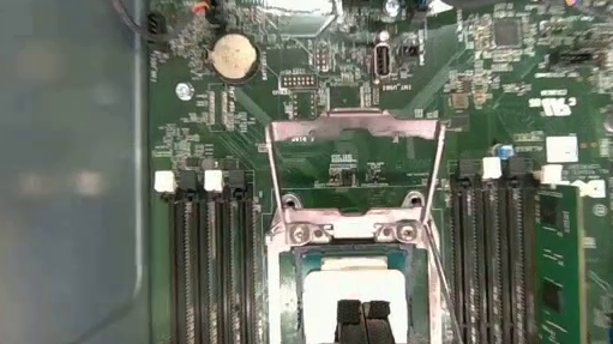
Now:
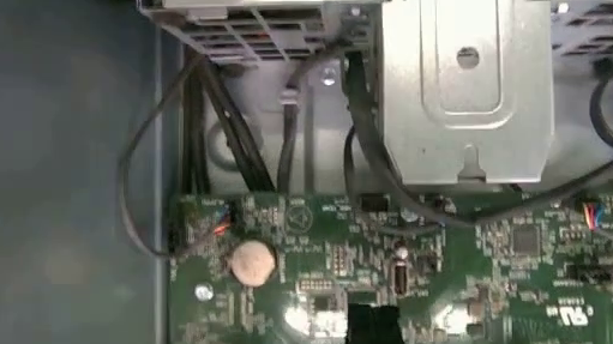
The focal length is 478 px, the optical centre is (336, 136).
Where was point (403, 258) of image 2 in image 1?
[385, 40]
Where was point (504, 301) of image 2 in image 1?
[487, 93]
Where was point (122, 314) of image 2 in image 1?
[100, 72]
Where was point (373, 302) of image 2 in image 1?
[356, 98]
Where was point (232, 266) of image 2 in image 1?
[212, 59]
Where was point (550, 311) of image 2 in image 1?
[532, 102]
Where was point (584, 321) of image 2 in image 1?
[567, 112]
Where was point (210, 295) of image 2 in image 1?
[191, 94]
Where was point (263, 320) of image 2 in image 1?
[245, 119]
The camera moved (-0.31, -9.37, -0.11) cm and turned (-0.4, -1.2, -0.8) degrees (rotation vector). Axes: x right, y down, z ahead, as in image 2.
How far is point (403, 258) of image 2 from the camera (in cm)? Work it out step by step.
Same point in image 1: (385, 40)
Lens distortion: small
Without the rotation = (385, 40) rotated by (0.4, 1.2, 0.8) degrees = (397, 37)
Disparity in y = 37 - 258 = -221 px
Pixels from centre = 37 - 136 = -99 px
Depth = (focal length * move down - pixels from centre * move ahead) / disparity = (478 * (-9.37) - (-99) * (-0.11)) / (-221) = (-4478.86 - 10.89) / (-221) = -4489.75 / (-221) = 20.3 cm
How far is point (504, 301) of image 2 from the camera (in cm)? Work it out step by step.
Same point in image 1: (487, 93)
Lens distortion: small
Without the rotation = (487, 93) rotated by (0.4, 1.2, 0.8) degrees = (499, 92)
Disparity in y = 92 - 301 = -209 px
Pixels from centre = 92 - 136 = -44 px
Depth = (focal length * move down - pixels from centre * move ahead) / disparity = (478 * (-9.37) - (-44) * (-0.11)) / (-209) = (-4478.86 - 4.84) / (-209) = -4483.7 / (-209) = 21.5 cm
